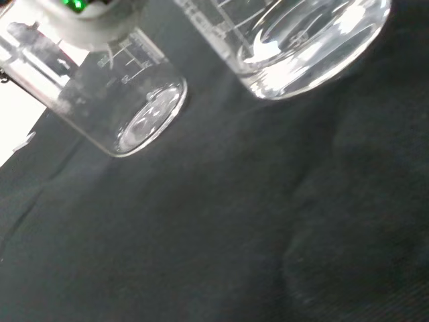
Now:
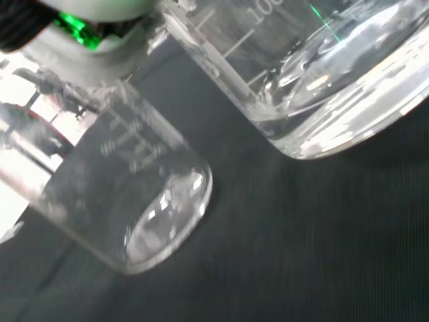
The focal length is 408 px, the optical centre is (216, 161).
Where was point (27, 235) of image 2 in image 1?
[39, 142]
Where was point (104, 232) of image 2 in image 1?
[100, 127]
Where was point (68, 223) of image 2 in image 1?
[71, 118]
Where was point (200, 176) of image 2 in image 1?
[176, 90]
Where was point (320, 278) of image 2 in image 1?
[238, 148]
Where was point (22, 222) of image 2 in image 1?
[34, 132]
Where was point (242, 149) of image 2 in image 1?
[211, 66]
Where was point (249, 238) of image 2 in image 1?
[203, 129]
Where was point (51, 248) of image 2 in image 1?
[61, 150]
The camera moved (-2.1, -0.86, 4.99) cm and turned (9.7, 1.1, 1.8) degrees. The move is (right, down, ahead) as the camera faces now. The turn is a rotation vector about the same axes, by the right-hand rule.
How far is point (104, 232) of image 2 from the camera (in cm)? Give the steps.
In image 1: (100, 127)
Lens distortion: small
Corrected for the turn = (100, 127) rotated by (-9.7, -1.1, -1.8) degrees = (91, 200)
Shift in y = 200 − 232 = -32 px
Pixels from centre = 200 − 161 = 39 px
Depth = (focal length × move down − pixels from centre × move ahead) / shift = (408 × (-0.86) − 39 × 4.99) / (-32) = (-350.88 − 194.61) / (-32) = -545.49 / (-32) = 17.0 cm
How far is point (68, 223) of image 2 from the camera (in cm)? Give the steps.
In image 1: (71, 118)
Lens distortion: small
Corrected for the turn = (71, 118) rotated by (-9.7, -1.1, -1.8) degrees = (62, 192)
Shift in y = 192 − 223 = -31 px
Pixels from centre = 192 − 161 = 31 px
Depth = (focal length × move down − pixels from centre × move ahead) / shift = (408 × (-0.86) − 31 × 4.99) / (-31) = (-350.88 − 154.69) / (-31) = -505.57 / (-31) = 16.3 cm
